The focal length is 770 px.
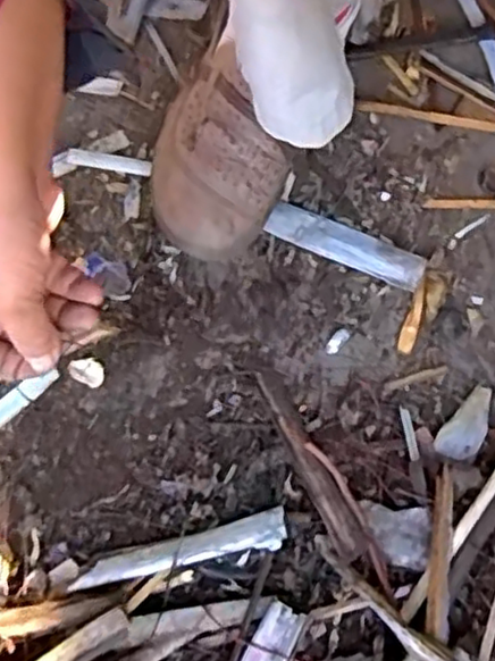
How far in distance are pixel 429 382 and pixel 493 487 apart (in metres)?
0.079

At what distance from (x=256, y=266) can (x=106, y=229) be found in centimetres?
10.8

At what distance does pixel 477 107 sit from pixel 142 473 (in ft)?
1.109

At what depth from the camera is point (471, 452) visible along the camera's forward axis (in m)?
0.470

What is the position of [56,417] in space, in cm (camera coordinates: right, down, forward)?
(-12.1, 5.5, 51.2)

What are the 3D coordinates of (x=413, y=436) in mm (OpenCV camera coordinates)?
(102, 64, 467)

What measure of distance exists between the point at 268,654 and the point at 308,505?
87mm

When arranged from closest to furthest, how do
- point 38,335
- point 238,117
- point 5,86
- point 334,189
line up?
point 5,86, point 38,335, point 238,117, point 334,189

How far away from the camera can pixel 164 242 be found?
20.86 inches

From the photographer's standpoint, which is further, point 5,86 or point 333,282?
point 333,282

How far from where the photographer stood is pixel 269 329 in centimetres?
51.1

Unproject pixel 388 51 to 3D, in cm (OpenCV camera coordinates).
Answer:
(10.4, -20.5, 54.9)

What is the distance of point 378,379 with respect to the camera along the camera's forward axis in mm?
491

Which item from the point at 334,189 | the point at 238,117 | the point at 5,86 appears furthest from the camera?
the point at 334,189

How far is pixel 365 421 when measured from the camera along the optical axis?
0.484 meters

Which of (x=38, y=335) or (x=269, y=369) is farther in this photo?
(x=269, y=369)

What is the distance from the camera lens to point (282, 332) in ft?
1.669

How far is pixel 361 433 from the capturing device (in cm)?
48.2

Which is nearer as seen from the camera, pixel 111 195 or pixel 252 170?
pixel 252 170

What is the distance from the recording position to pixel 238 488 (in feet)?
1.568

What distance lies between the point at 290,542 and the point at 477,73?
350 mm

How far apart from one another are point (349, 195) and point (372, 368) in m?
0.123

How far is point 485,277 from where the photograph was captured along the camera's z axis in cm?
49.7
